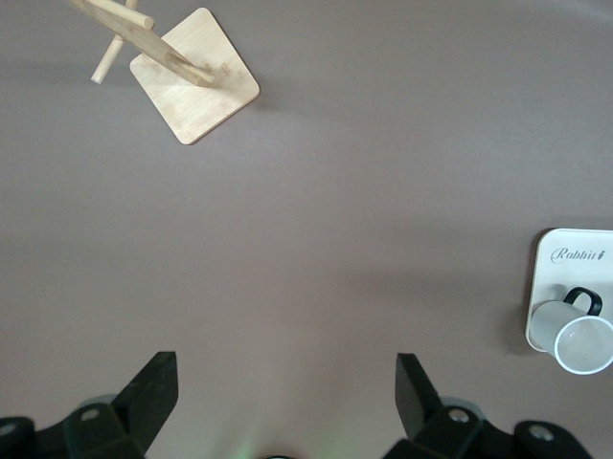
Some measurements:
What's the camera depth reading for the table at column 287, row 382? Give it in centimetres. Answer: 69.0
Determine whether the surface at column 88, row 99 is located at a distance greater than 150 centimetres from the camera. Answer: No
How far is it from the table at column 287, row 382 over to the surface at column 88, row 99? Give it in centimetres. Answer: 60.9
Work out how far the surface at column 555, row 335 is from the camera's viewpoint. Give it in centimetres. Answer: 57.1
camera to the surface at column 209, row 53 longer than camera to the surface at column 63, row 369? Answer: No
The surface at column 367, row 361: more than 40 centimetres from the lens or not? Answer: Yes
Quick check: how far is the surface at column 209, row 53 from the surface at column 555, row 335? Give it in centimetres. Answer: 70.3
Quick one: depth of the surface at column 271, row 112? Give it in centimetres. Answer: 61.2
